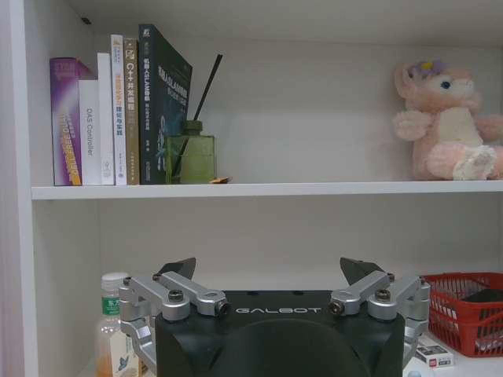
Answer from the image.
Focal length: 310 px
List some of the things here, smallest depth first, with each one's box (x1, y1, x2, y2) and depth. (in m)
1. clear plastic bottle: [96, 273, 140, 377]; 0.459 m
2. white book: [97, 53, 115, 185]; 0.482 m
3. purple book: [50, 57, 93, 185]; 0.484 m
4. brown book: [124, 38, 140, 185]; 0.487 m
5. white book: [111, 35, 127, 185]; 0.487 m
6. white book: [79, 80, 101, 185]; 0.489 m
7. dark green book: [139, 24, 193, 185]; 0.547 m
8. small white box: [415, 335, 454, 368]; 0.566 m
9. green glass diffuser bottle: [166, 120, 215, 184]; 0.566 m
10. red plastic basket: [424, 273, 503, 357]; 0.581 m
11. pink plush toy: [393, 60, 503, 180]; 0.638 m

